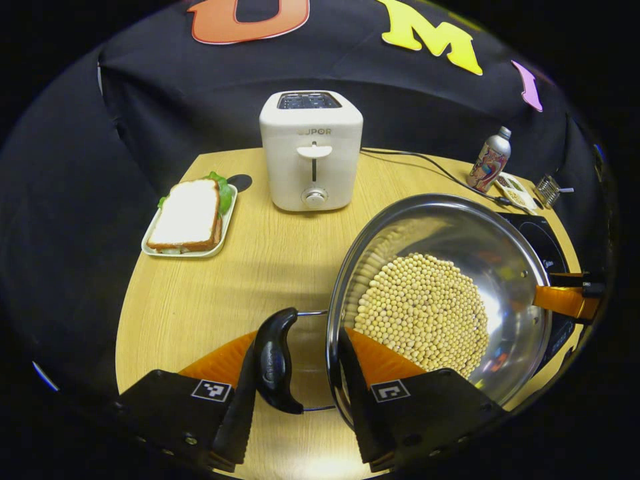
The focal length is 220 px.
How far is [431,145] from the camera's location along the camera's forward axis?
0.519 metres

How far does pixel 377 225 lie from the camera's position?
6.10 inches

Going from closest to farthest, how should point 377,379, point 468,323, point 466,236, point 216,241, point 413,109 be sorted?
point 377,379 < point 468,323 < point 466,236 < point 216,241 < point 413,109

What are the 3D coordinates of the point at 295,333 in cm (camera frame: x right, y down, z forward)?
(-2.4, 10.7, 19.4)

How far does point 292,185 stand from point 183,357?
258 mm

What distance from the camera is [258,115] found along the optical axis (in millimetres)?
403

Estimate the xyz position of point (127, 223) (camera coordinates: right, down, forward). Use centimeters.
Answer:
(-48.0, -5.2, 37.2)

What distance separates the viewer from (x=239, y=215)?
0.288m

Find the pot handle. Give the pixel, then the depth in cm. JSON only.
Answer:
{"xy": [275, 360], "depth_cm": 10.1}

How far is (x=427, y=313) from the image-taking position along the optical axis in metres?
0.171

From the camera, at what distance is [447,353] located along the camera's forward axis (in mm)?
144

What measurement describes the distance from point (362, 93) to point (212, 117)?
36.0cm

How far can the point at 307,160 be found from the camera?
217 mm

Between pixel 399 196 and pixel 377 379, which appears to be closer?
pixel 377 379

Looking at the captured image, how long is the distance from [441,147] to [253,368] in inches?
28.28

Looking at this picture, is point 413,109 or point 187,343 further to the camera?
point 413,109

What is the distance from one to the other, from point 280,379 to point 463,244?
22.7cm

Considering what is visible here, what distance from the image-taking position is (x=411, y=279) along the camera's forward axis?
193mm
